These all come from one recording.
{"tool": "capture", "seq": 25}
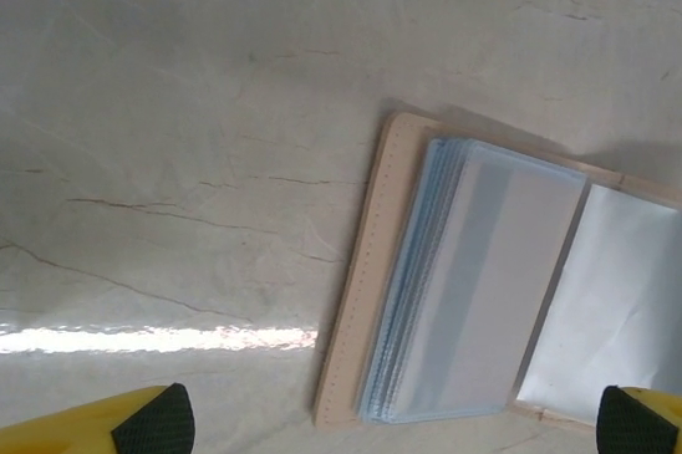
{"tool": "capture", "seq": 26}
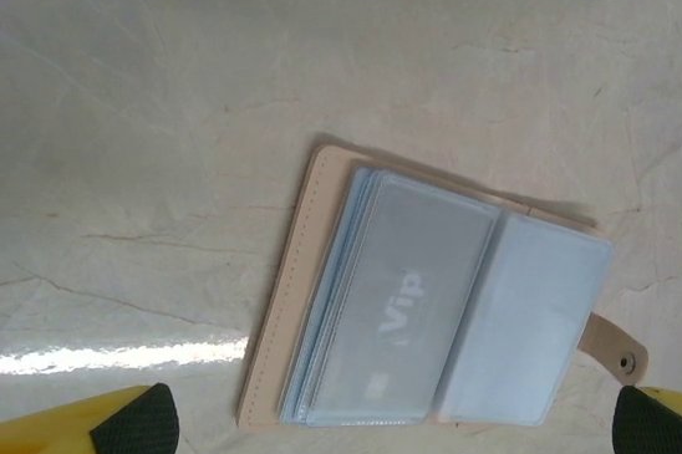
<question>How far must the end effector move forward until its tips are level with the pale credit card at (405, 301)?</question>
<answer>8.4 cm more.</answer>
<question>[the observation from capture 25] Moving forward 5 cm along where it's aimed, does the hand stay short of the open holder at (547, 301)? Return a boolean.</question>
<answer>True</answer>
